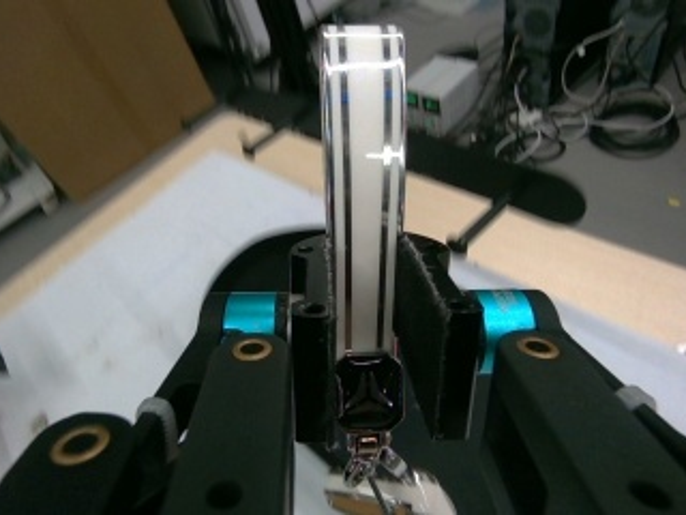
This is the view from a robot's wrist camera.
the strap near [361, 129] observed depth: 0.088 meters
point [635, 172] observed depth: 1.224 meters
point [442, 370] observed depth: 0.078 meters
point [266, 48] observed depth: 1.906 meters
point [262, 183] observed depth: 0.535 meters
point [50, 196] observed depth: 1.729 meters
camera range gap point [599, 114] over point [416, 415]: 1.064 meters
Distance (point [599, 114], the strap near [361, 129]): 1.539 meters
